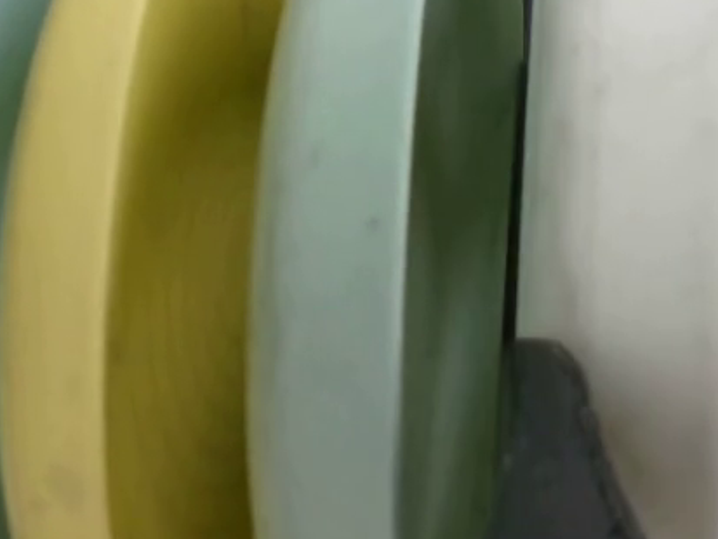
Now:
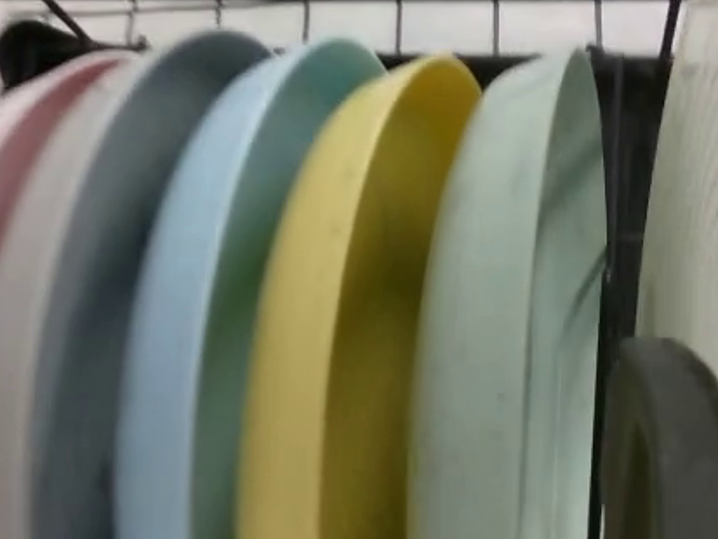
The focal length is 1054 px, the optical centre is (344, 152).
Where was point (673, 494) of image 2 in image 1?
on the gripper
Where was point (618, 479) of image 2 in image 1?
on the gripper
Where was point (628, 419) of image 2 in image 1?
on the gripper
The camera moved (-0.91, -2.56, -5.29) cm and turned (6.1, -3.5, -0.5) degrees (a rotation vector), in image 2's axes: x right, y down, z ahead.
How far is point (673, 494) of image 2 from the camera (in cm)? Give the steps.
Match in image 1: it moves with the camera, so can't triangulate
Estimated depth ~ 8.2 cm
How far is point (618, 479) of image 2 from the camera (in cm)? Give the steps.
Match in image 1: it moves with the camera, so can't triangulate
Estimated depth ~ 11.0 cm
